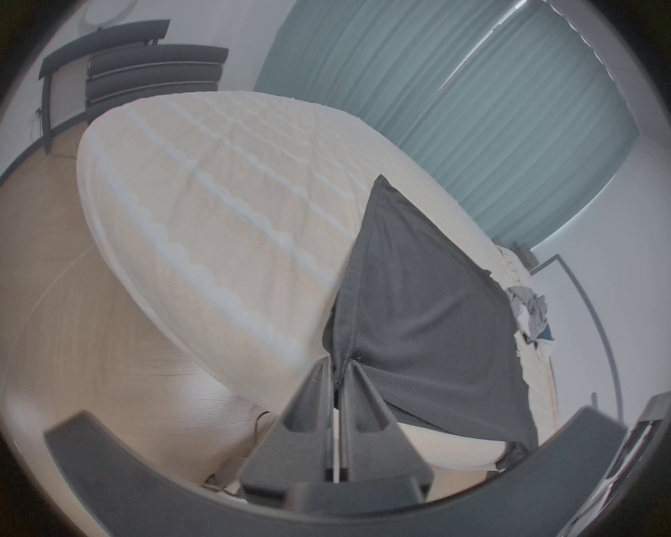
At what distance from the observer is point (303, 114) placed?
451 mm

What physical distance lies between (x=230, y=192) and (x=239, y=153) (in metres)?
0.088

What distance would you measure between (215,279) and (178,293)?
0.107 ft

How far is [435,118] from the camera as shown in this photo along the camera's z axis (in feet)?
3.479

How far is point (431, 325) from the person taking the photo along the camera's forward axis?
212 millimetres

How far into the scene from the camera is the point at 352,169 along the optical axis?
13.87 inches

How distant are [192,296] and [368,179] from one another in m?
0.374

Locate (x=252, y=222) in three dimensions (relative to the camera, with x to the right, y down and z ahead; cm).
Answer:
(-7.7, -4.4, 16.1)

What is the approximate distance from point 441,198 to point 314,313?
914mm

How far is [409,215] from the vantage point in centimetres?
35.0

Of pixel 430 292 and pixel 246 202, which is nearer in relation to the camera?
pixel 246 202

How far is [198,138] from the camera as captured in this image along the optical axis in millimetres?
179

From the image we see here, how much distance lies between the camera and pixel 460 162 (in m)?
1.186

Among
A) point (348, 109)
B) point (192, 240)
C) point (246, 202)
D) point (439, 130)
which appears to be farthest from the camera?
point (348, 109)

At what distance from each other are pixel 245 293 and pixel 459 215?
1.017 metres

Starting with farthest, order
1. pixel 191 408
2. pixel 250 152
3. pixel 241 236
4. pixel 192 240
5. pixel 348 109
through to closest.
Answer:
pixel 348 109, pixel 191 408, pixel 250 152, pixel 241 236, pixel 192 240

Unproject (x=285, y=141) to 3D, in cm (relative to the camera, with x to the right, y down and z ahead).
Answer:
(-8.9, -23.4, 28.7)

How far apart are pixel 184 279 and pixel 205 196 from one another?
0.086 m

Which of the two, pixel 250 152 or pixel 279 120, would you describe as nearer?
pixel 250 152

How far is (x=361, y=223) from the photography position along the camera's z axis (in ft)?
0.829

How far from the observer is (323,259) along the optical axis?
0.602ft

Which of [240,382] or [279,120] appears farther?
[279,120]

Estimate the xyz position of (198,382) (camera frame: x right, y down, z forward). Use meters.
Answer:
(-0.341, 0.285, 0.344)
